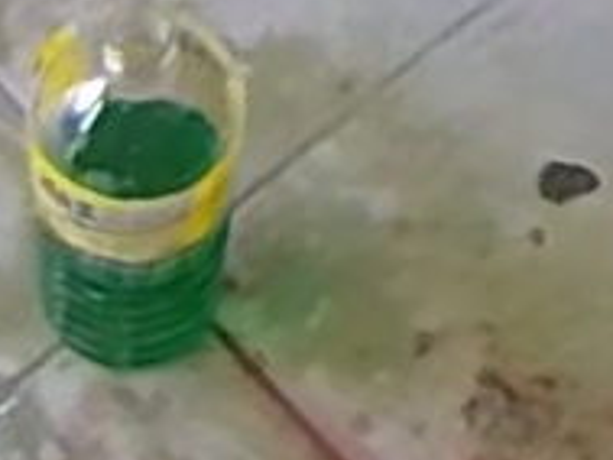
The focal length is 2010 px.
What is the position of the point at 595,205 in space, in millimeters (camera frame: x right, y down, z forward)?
(151, -13, 1076)

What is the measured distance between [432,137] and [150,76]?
0.32m

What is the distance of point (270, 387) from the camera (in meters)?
1.02

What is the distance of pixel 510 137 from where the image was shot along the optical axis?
1.09 m

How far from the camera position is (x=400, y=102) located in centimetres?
109.2

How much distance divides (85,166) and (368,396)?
26.6 centimetres

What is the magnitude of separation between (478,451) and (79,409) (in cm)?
20.2

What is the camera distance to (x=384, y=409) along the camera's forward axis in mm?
1027

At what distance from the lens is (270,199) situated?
3.488 ft

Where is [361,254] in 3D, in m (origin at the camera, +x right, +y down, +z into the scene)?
(0.028, 0.013, 1.055)

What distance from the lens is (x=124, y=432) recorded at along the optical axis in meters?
1.01

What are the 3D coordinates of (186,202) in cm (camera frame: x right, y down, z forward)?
(-4.9, -1.1, 82.6)

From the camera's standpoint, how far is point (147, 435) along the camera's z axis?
101.7 cm

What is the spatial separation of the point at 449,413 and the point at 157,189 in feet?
0.90

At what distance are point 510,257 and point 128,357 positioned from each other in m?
0.21

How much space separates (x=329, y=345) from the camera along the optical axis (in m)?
1.03

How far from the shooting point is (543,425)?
3.393ft
